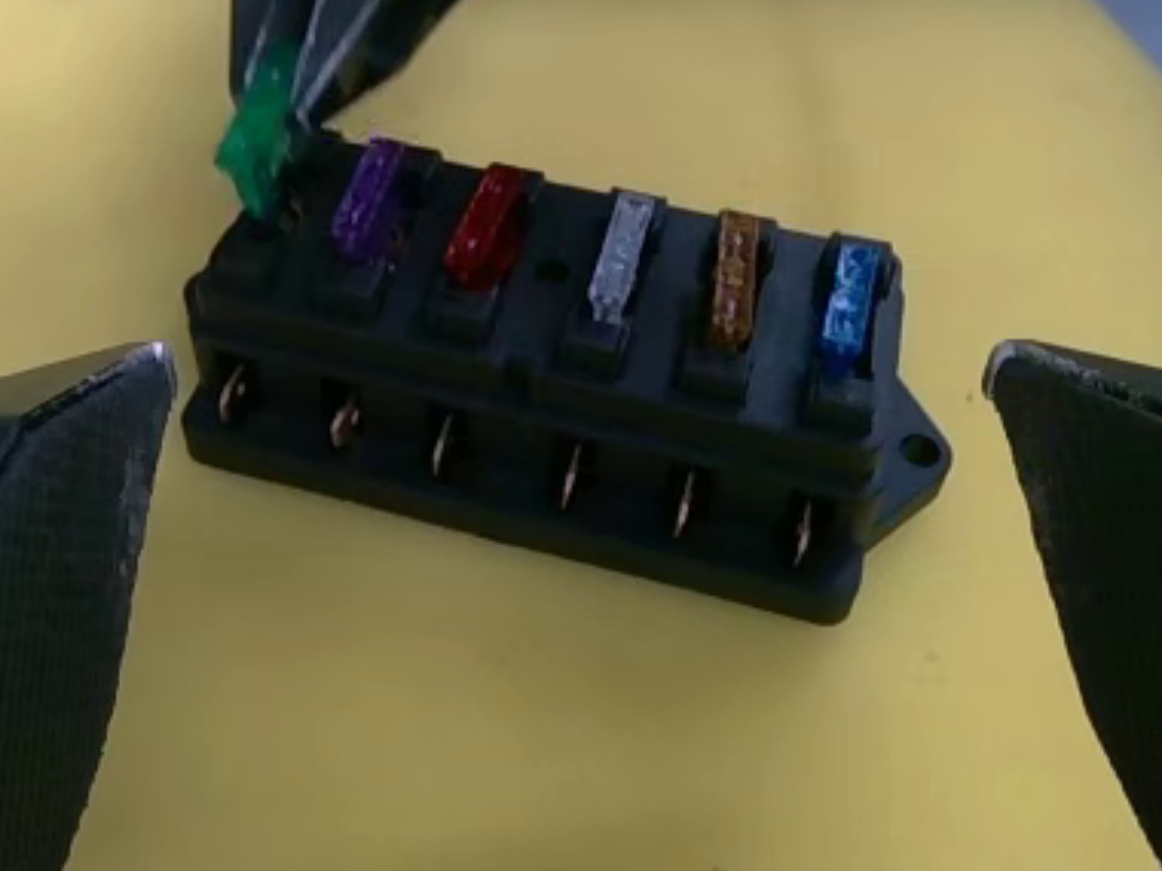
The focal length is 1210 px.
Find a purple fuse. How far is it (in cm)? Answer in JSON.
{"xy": [368, 212], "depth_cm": 15.1}
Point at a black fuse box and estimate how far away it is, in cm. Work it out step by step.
Pixel: (640, 450)
Opposite edges: (205, 266), (948, 459)
Size in the image = sqrt((948 - 205)^2 + (459 - 266)^2) = 768 px
Actual size: about 10.0 cm
Distance = focal length * actual size / size in the image = 1210 * 10.0 / 768 = 15.8 cm
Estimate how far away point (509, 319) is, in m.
0.15
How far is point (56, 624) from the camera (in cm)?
7.6
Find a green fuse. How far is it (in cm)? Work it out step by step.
Pixel: (255, 154)
Opposite edges: (242, 205), (275, 43)
Size in the image = sqrt((275 - 242)^2 + (205 - 43)^2) = 165 px
Actual size: about 2.0 cm
Distance = focal length * actual size / size in the image = 1210 * 2.0 / 165 = 14.7 cm
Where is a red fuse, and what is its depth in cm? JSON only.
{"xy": [484, 246], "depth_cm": 15.0}
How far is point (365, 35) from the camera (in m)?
0.14
